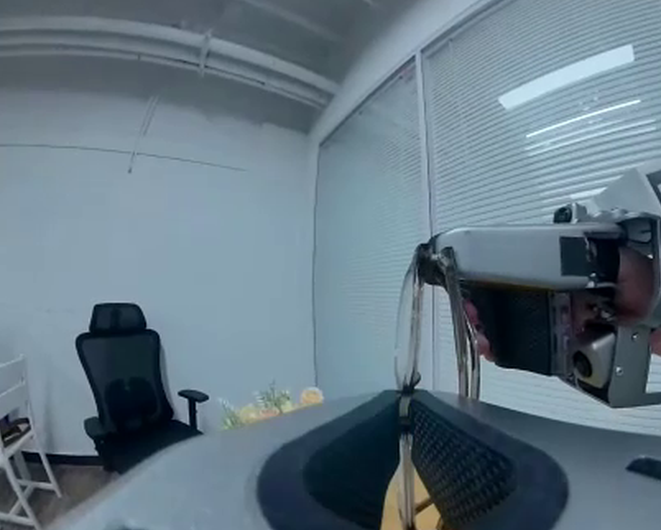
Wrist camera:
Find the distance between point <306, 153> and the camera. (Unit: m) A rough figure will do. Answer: approx. 2.10 m
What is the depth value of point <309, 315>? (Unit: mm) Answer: approx. 1929 mm
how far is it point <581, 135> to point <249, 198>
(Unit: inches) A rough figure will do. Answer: approx. 78 in
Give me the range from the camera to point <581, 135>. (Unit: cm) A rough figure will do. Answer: approx. 40 cm
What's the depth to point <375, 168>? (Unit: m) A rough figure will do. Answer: approx. 1.23 m
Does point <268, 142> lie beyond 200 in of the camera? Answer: no
